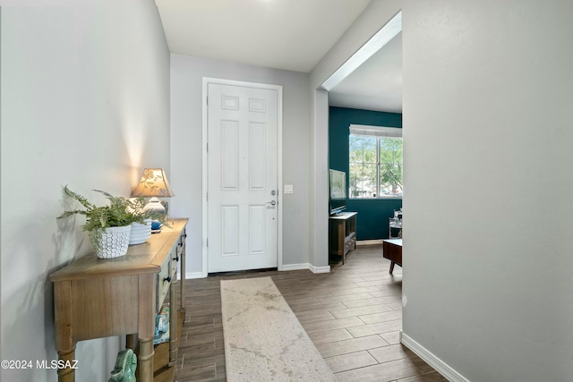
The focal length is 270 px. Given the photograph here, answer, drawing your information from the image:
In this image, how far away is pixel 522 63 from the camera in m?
1.16

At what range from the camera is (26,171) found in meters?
0.73

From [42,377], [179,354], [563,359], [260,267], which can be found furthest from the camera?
[260,267]

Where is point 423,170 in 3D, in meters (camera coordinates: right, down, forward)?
(0.90, -0.13, 1.73)

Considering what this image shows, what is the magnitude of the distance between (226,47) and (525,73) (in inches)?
113

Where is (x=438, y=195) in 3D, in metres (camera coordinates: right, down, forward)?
(0.93, 0.03, 1.62)

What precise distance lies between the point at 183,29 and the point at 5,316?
2.93 m

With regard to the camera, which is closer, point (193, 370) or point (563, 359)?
point (563, 359)

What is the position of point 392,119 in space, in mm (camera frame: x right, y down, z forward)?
(2245, -1515, 5609)

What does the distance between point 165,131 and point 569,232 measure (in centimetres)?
323

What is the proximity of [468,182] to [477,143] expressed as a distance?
0.68 feet

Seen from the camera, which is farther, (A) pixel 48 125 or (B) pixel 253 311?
(B) pixel 253 311

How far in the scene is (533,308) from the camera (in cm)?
113

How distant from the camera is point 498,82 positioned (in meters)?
1.26

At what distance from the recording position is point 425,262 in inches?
67.6

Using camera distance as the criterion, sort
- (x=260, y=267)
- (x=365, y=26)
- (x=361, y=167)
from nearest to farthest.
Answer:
1. (x=365, y=26)
2. (x=260, y=267)
3. (x=361, y=167)

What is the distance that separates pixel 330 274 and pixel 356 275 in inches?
13.1

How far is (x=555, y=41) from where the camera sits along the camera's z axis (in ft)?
3.45

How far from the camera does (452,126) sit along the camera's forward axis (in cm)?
151

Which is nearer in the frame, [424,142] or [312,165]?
[424,142]

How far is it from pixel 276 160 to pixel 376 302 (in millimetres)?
2104

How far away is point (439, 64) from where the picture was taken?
1.59 metres

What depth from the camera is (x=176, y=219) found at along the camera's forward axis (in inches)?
93.1
